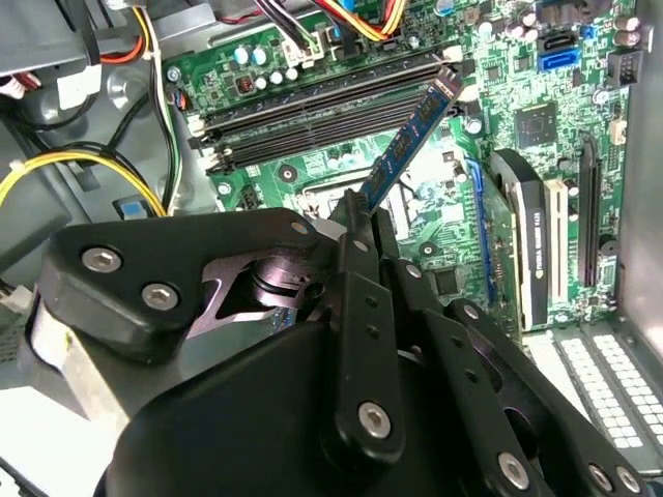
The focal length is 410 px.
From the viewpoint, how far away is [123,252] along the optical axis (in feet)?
0.255

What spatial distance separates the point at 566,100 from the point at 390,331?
0.202m

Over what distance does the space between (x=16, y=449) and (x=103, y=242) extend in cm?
17.6

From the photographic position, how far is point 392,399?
71 millimetres

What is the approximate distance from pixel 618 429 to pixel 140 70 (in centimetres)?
34.9

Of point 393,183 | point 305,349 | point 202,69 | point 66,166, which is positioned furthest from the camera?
point 66,166

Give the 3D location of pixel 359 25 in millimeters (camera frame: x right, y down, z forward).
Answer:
(13, -95, 176)

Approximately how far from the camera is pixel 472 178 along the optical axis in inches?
9.72

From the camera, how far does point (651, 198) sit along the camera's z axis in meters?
0.228

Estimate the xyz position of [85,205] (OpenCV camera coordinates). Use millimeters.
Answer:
(-179, -29, 297)

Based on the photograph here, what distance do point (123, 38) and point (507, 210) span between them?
0.656 ft

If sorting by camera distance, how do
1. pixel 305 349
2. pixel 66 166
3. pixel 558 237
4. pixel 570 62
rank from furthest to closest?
pixel 66 166
pixel 558 237
pixel 570 62
pixel 305 349

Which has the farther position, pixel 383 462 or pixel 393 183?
pixel 393 183

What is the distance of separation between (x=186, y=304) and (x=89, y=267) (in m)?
0.018

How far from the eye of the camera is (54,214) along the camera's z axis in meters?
0.275

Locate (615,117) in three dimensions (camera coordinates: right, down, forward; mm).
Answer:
(157, -70, 223)

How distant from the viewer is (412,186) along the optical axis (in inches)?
10.14

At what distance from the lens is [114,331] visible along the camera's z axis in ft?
0.225

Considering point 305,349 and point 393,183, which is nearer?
point 305,349

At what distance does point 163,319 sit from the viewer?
0.069 meters

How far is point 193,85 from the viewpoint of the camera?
9.27 inches

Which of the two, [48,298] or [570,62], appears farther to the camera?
[570,62]
